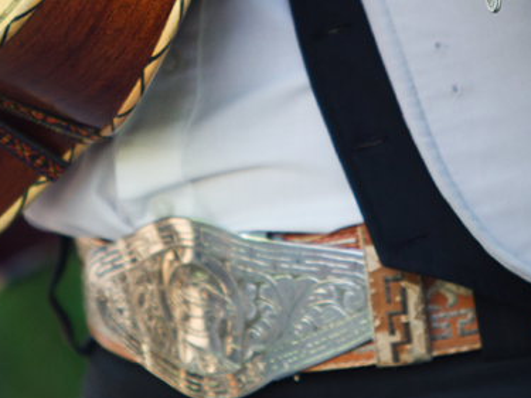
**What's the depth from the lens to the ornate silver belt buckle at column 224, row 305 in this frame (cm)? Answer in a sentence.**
The camera sees the ornate silver belt buckle at column 224, row 305 at a depth of 107.3 cm.

